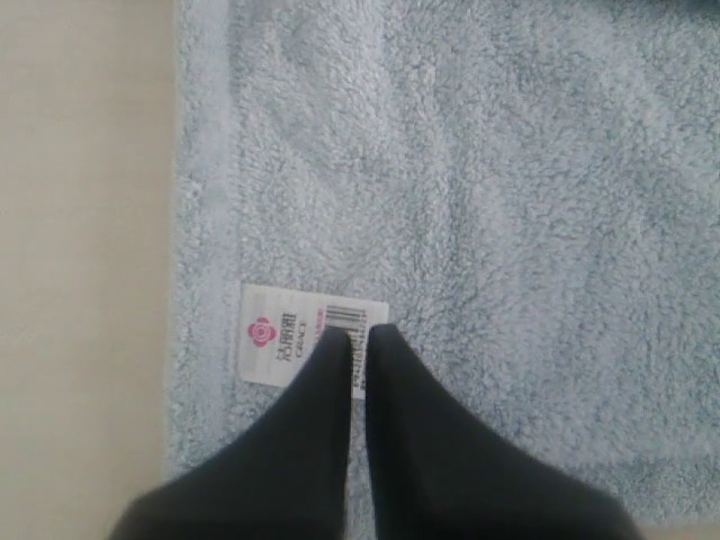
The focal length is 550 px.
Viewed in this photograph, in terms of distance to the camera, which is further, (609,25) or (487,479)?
(609,25)

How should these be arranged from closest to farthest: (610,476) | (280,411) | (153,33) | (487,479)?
(487,479)
(280,411)
(610,476)
(153,33)

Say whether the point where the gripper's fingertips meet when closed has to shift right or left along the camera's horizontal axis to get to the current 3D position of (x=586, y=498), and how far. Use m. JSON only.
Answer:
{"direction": "right", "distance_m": 0.021}

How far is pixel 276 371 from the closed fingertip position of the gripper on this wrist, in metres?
0.067

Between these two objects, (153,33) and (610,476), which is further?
(153,33)

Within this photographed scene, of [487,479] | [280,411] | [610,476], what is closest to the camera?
[487,479]

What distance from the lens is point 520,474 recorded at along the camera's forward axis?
0.205 feet

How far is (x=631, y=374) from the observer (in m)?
0.176

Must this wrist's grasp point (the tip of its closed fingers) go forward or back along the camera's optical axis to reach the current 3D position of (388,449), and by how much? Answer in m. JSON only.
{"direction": "back", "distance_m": 0.041}

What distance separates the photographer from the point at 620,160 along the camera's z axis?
0.187 m

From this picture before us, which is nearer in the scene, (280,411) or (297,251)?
(280,411)

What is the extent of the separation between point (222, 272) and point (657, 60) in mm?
165

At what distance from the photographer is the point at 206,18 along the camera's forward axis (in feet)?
0.661

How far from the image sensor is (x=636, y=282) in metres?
0.180

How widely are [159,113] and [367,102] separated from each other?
7.4 cm

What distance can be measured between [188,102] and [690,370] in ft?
0.615

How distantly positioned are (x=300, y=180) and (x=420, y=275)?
0.052 m

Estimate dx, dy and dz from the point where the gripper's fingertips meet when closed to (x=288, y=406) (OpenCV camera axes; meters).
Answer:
(-0.012, -0.008, -0.038)

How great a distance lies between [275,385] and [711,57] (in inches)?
7.31

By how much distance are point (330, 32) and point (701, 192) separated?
0.446 feet

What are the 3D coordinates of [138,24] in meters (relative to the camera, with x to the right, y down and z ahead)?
(-0.079, -0.079, 0.202)

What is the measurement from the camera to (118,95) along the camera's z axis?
0.198 metres

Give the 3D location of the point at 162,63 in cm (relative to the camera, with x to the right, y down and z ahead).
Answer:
(-7.0, -6.5, 20.0)

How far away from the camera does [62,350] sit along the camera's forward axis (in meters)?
0.187

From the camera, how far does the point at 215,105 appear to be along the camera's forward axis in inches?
7.70

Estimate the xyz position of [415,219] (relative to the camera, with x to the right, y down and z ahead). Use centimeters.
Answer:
(1.9, -0.8, 18.6)

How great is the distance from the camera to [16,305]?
18.9 centimetres
